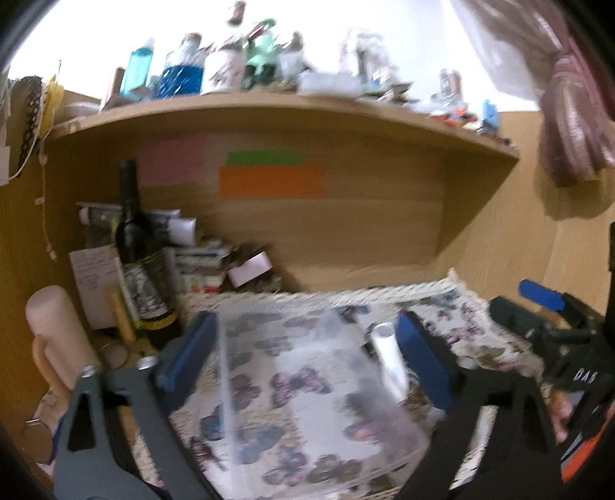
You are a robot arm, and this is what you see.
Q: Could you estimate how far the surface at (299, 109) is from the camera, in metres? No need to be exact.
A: 0.22 metres.
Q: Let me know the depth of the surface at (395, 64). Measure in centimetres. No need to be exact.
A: 40 centimetres.
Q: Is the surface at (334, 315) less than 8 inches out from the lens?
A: No.
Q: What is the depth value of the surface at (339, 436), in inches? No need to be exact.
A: 8 inches.
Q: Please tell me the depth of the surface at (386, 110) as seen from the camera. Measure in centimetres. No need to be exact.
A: 22 centimetres.
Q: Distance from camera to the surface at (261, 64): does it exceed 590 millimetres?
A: No.
